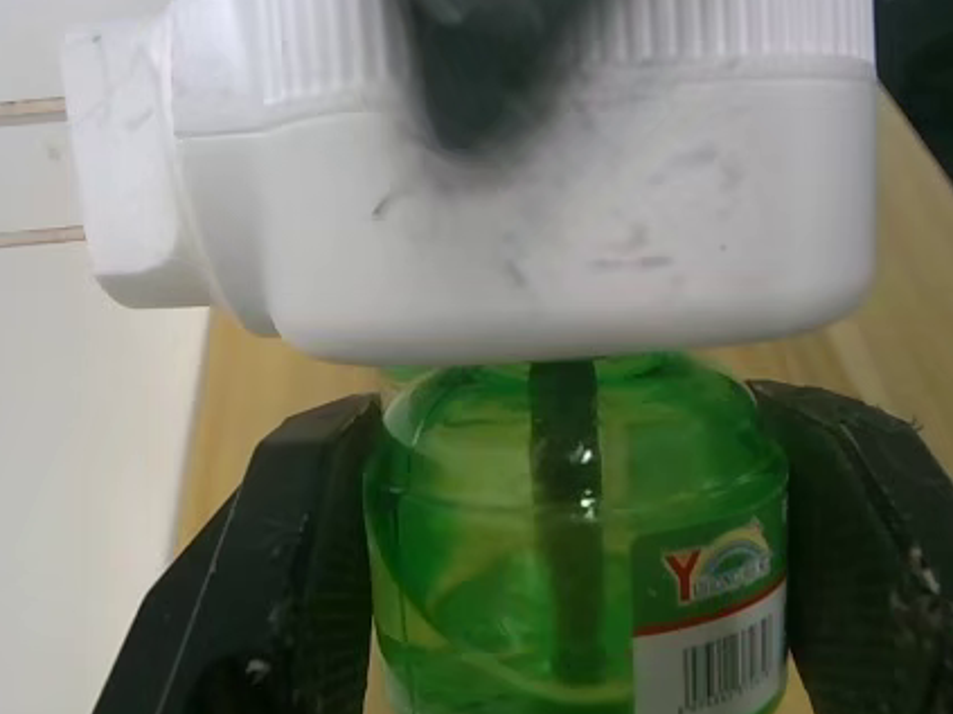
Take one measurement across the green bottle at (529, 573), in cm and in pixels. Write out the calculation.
Physical size ≈ 3.8 cm
Endpoints: (376, 584), (785, 555)
Size in the image = √((785 - 376)² + (584 - 555)²) = 410 px
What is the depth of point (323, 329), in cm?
6.5
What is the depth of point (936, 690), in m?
0.062
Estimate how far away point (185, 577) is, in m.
0.069
